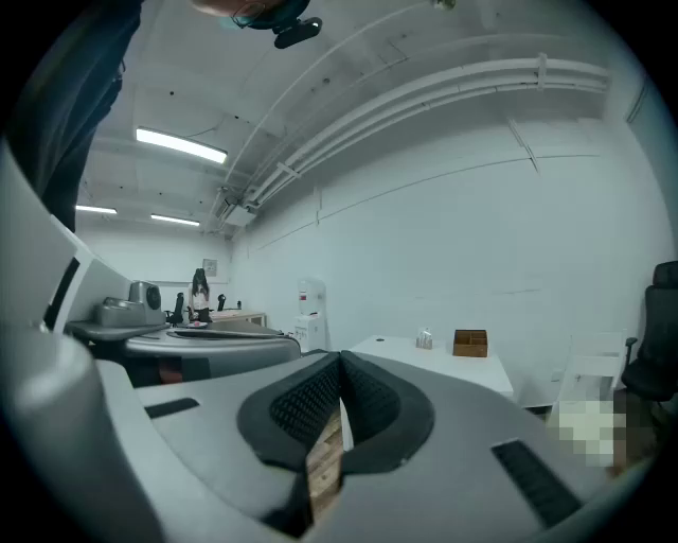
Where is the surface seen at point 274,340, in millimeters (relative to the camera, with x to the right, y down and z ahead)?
(-40, 42, 89)

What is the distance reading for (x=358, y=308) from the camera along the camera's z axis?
5.609 feet

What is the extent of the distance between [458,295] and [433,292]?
20.3cm

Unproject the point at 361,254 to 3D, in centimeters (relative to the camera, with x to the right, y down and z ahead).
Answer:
(23.5, -19.4, 172.9)

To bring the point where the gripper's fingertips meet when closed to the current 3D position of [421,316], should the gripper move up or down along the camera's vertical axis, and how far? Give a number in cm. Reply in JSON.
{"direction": "down", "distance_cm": 34.3}

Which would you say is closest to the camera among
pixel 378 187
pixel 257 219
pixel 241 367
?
pixel 241 367

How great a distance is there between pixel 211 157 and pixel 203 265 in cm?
405.7

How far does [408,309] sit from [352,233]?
1.02m

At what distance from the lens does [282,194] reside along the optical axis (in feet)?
9.67

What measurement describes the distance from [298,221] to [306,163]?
0.93 metres

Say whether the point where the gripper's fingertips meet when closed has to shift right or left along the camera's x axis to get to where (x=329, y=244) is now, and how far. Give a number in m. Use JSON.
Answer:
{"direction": "left", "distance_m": 0.125}

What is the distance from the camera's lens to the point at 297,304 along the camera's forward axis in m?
2.39

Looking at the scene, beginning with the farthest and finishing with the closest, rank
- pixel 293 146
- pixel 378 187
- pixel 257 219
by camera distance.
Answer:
pixel 257 219 > pixel 293 146 > pixel 378 187

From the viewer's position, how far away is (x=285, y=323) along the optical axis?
2581 millimetres

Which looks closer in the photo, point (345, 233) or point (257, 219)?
point (345, 233)

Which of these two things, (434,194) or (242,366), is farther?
(434,194)

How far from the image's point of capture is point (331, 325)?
1.94m

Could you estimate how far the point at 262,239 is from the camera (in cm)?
332.2

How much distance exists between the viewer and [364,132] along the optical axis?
4.414 ft

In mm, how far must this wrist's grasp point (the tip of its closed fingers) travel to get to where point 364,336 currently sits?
1682

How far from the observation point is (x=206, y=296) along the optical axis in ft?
8.12

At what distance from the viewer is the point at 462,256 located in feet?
3.65

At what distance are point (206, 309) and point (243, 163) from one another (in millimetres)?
2842

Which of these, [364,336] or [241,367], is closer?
[241,367]

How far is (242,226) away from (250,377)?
15.361 feet

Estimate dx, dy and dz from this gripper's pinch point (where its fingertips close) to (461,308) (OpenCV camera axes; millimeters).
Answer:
(981, 240, 987)

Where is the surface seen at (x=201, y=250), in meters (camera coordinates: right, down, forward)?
(-4.441, -0.671, 4.177)
